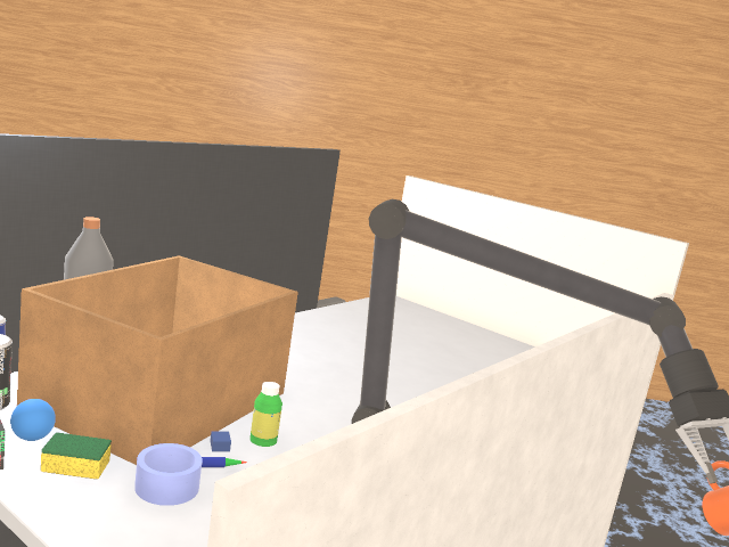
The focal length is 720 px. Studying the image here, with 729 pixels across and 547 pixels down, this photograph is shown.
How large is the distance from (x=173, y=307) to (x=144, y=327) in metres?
0.093

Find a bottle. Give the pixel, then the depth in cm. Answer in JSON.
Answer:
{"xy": [267, 416], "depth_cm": 124.7}

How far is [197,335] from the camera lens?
115.6 cm

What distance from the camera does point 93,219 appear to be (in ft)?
4.440

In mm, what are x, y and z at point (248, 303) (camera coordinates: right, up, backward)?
(-236, -62, -1475)

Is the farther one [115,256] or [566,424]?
[115,256]

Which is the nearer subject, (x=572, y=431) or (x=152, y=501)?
(x=152, y=501)

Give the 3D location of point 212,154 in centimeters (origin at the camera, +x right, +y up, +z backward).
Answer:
(-42.3, 33.1, -200.5)

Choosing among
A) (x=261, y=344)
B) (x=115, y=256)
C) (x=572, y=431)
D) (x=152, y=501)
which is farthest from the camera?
(x=115, y=256)

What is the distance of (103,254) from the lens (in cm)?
135.5

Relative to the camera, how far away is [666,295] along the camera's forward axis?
5.890 ft

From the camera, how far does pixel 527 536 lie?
143.6 cm

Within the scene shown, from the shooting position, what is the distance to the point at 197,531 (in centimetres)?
100.4

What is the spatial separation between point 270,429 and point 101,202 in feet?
2.746

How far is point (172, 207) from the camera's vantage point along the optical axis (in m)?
1.947

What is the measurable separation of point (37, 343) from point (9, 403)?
150 mm

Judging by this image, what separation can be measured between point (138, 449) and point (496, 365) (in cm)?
57.4

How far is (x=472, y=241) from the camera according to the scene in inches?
44.24
